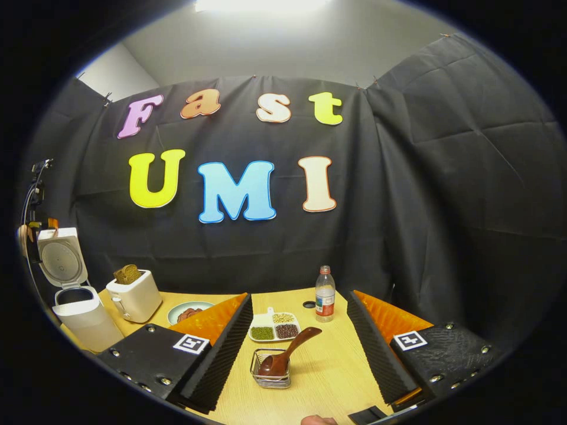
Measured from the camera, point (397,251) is 26.6in away.
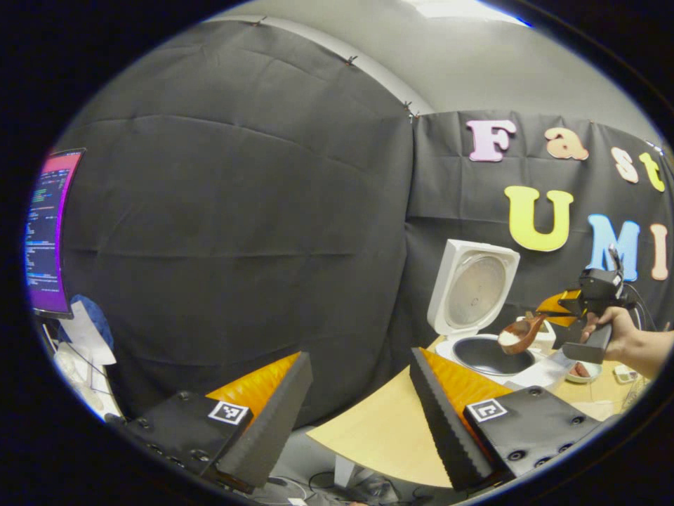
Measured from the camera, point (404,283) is 45.8in away.
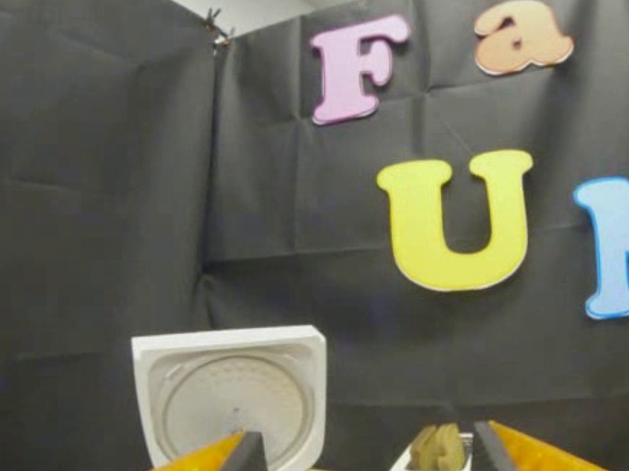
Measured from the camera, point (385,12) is 47.9in away.
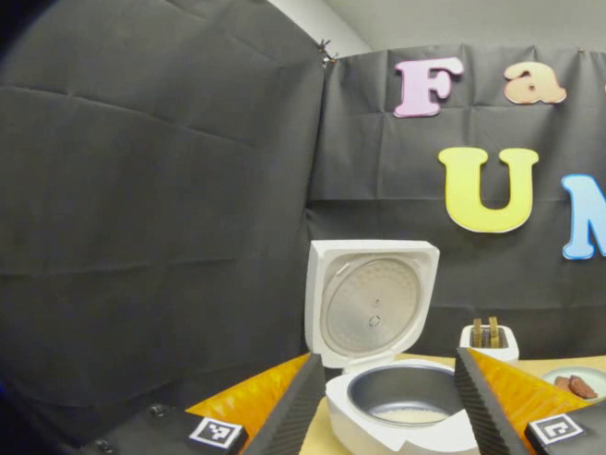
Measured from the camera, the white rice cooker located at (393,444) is 10.7in away.
